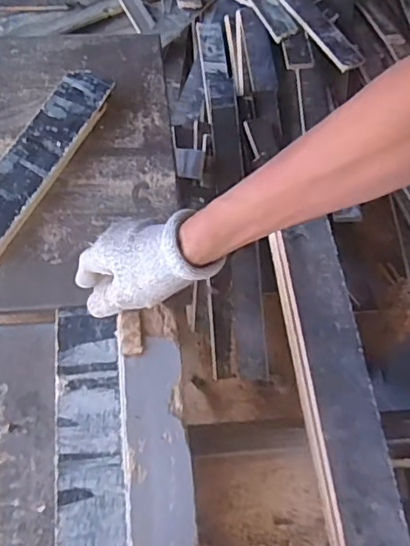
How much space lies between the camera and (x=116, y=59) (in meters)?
0.691

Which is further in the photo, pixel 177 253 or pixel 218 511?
pixel 218 511

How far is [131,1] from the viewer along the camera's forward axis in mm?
1528

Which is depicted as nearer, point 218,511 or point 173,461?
point 173,461

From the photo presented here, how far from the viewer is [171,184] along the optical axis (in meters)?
0.659

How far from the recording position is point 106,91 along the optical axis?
2.087 ft

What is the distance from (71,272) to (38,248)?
0.047 m

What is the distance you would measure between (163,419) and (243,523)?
18.8cm

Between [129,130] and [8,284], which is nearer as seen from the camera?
[8,284]

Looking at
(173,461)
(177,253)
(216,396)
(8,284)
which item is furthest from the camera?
(216,396)

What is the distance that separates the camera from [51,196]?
62.0 centimetres

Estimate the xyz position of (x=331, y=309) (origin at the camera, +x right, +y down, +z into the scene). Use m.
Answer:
(0.137, 0.034, 0.653)

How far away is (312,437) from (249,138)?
0.811 m

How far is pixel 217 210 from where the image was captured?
1.418 ft

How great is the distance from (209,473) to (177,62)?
112.5 centimetres

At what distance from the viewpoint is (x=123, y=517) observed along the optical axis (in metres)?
0.532

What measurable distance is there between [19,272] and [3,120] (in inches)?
7.77

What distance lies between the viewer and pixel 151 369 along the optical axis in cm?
53.9

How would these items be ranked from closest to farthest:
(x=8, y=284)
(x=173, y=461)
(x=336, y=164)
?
1. (x=336, y=164)
2. (x=173, y=461)
3. (x=8, y=284)

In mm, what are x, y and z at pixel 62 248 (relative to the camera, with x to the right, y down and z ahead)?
(-163, -30, 611)

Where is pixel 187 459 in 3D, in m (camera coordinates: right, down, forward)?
(-0.020, 0.158, 0.524)

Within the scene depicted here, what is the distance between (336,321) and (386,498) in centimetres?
17.0

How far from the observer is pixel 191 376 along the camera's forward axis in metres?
1.268
